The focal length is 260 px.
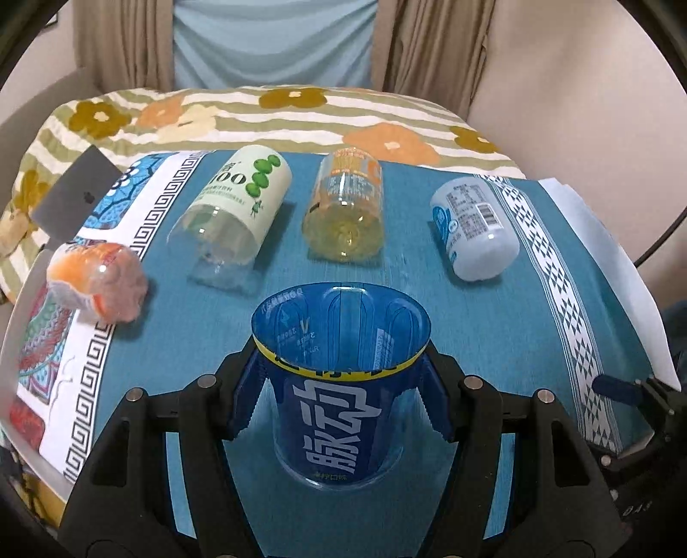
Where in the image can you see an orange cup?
(97, 281)

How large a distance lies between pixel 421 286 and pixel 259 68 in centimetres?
149.6

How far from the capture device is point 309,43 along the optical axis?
1.023m

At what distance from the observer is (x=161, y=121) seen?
0.745 m

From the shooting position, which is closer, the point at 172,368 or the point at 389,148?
the point at 172,368

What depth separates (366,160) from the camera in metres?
0.203

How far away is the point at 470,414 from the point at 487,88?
146.1 centimetres

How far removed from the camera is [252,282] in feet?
0.621

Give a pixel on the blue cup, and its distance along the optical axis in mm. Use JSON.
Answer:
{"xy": [344, 386], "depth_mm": 68}

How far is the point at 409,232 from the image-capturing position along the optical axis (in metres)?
0.240

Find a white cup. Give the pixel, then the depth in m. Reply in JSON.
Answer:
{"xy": [472, 228], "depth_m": 0.180}

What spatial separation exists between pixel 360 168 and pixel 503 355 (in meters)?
0.187

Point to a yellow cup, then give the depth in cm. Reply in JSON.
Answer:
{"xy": [346, 210], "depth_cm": 17.7}

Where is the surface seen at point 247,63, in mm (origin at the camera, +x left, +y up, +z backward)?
(505, 1088, -1060)

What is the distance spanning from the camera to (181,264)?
179 millimetres

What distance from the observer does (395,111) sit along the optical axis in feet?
2.880

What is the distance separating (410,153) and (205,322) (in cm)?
71.3

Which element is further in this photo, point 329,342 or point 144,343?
point 144,343

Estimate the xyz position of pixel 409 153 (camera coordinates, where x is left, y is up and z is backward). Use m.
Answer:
(-0.199, 0.323, -0.701)

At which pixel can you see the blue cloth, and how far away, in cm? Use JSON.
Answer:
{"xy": [472, 326], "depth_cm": 18.6}

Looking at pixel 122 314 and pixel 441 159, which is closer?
pixel 122 314

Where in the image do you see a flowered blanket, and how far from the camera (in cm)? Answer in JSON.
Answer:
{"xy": [275, 116], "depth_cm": 75.9}

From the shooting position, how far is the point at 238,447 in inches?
4.70
